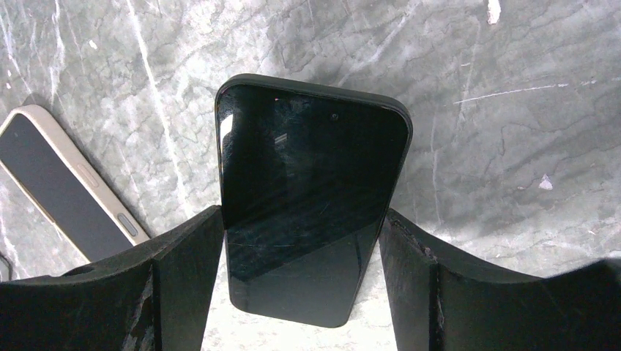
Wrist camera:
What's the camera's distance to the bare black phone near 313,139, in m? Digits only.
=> 0.114
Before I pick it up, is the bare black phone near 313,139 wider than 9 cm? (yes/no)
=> No
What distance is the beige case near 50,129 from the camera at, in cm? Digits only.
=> 20.0
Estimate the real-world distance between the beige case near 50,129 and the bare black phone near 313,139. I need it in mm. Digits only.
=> 189
